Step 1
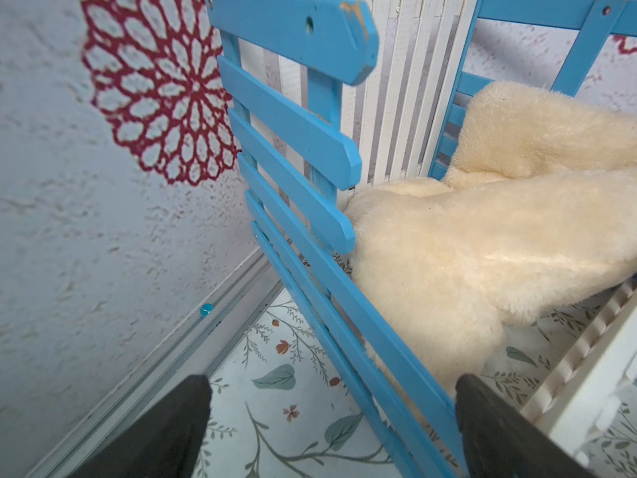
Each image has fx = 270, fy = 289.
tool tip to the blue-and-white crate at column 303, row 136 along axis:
7 centimeters
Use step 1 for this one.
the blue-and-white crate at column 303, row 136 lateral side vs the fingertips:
Left
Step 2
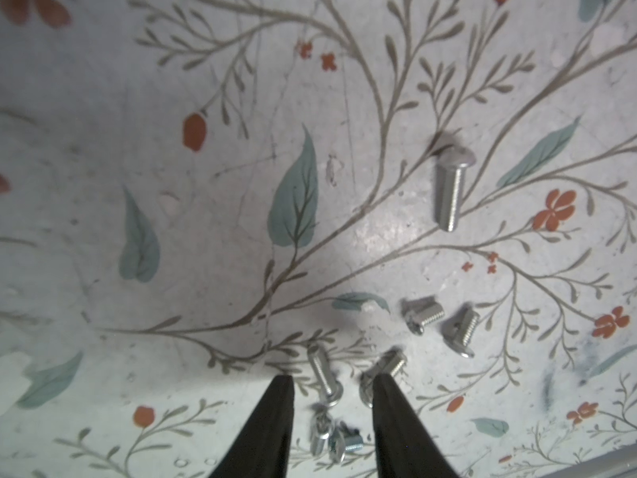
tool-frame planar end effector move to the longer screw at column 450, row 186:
3 centimeters to the right / 6 centimeters up
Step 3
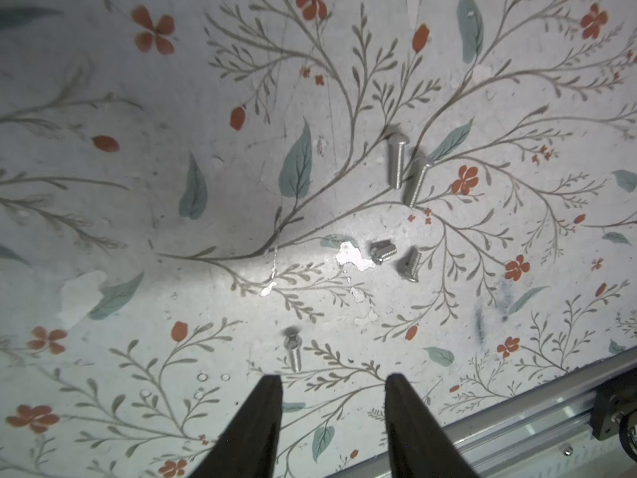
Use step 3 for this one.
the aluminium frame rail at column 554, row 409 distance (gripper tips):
26 centimeters
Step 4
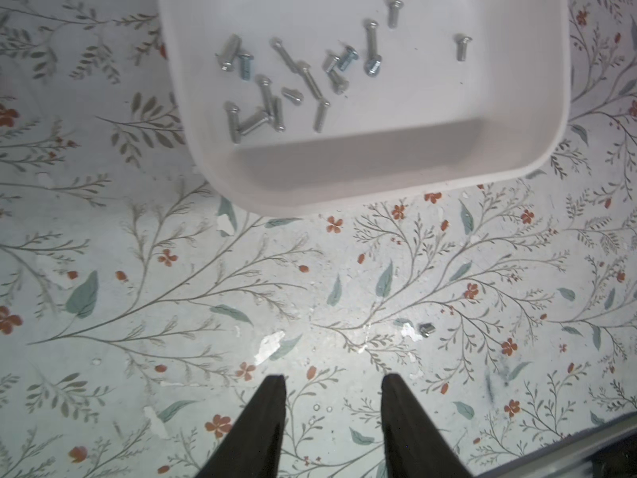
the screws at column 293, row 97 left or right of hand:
Left
